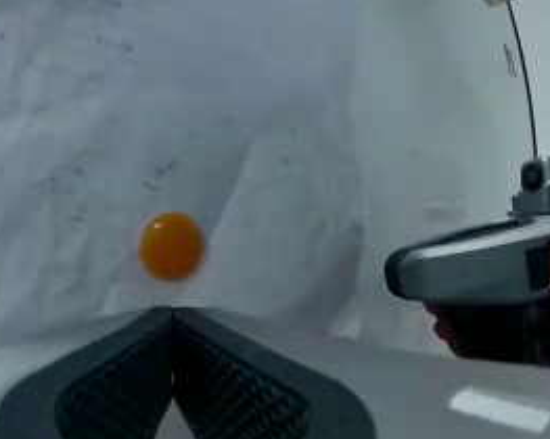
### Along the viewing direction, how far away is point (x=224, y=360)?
8.4 cm.

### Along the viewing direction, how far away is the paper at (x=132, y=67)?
11.2 cm.

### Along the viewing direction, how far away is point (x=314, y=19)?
17.3 cm.

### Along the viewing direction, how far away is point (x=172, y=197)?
13.9 cm.

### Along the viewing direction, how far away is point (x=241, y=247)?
16.6 cm.

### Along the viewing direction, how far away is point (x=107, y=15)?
9.5 cm.

